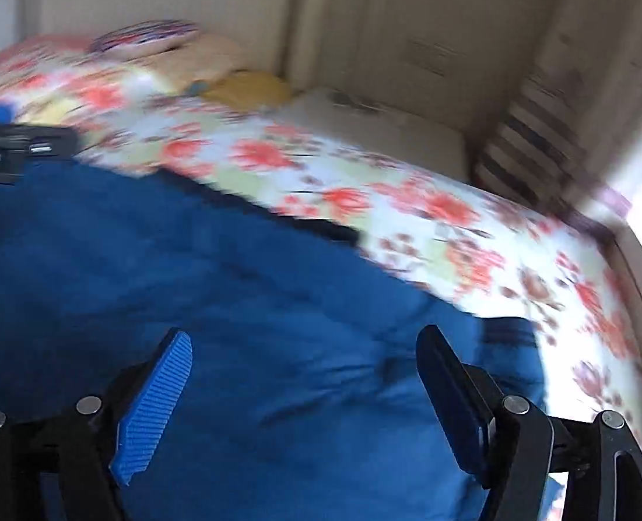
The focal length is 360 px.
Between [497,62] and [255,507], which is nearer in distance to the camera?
[255,507]

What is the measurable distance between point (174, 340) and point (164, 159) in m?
0.325

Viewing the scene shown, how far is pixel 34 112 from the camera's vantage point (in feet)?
1.150

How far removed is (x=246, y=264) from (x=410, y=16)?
1025 mm

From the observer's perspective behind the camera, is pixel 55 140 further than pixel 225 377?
No

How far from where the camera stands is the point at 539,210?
66.3cm

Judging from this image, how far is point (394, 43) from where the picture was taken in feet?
3.100

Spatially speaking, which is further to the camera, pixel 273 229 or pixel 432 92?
pixel 432 92

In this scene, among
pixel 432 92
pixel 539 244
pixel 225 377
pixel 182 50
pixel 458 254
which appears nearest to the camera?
pixel 225 377

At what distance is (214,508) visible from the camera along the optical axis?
0.134 metres

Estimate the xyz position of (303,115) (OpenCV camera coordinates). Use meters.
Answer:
(-0.044, -0.380, 0.885)

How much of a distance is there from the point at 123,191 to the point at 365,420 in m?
0.247

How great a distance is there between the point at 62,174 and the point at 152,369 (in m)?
0.283

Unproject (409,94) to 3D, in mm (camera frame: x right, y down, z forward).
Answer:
(288, -524, 1034)

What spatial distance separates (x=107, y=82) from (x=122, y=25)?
104.6cm

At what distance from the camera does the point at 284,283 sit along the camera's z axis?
0.761 feet

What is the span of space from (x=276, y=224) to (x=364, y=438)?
0.156 metres

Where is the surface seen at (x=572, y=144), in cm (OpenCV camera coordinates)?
(56.2, -24.6, 62.3)

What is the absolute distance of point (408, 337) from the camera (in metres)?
0.228

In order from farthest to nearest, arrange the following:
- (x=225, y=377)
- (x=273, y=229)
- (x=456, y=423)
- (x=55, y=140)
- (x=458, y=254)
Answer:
(x=458, y=254) > (x=273, y=229) > (x=225, y=377) > (x=55, y=140) > (x=456, y=423)

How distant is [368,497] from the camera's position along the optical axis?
155 millimetres

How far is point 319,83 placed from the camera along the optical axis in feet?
3.556

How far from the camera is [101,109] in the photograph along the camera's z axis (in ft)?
1.397
